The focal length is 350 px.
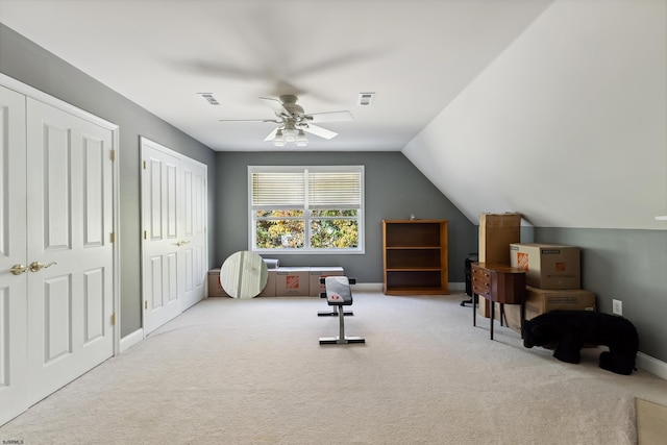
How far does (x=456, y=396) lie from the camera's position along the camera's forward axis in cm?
243

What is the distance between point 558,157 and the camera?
3006 millimetres

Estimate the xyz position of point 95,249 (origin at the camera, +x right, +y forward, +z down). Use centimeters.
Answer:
(-204, 295, 23)

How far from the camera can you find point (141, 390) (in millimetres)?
2549

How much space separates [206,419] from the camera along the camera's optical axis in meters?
2.17

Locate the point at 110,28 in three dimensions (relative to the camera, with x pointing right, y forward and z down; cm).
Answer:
(-143, 222, -125)

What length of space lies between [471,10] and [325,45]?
951 millimetres

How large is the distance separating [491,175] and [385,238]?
2036 millimetres

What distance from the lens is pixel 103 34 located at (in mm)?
2297

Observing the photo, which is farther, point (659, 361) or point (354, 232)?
point (354, 232)

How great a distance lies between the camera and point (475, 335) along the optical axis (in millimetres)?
3740

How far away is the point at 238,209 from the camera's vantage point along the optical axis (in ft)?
20.2

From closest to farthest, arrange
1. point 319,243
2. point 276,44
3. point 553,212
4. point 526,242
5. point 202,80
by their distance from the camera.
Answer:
point 276,44
point 202,80
point 553,212
point 526,242
point 319,243

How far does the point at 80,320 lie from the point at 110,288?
43 centimetres

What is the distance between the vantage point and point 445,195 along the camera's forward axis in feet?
20.2

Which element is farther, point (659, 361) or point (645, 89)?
point (659, 361)

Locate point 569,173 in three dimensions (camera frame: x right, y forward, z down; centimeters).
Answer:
(209, 306, -43)

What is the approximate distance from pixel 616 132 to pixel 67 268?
4075 millimetres

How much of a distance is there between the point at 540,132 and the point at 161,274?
4220 millimetres

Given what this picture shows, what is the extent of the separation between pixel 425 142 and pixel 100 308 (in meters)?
4.31

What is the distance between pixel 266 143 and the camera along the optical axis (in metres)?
5.46

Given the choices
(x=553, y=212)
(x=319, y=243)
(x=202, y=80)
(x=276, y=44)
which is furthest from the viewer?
(x=319, y=243)

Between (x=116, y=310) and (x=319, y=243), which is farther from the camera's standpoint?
(x=319, y=243)
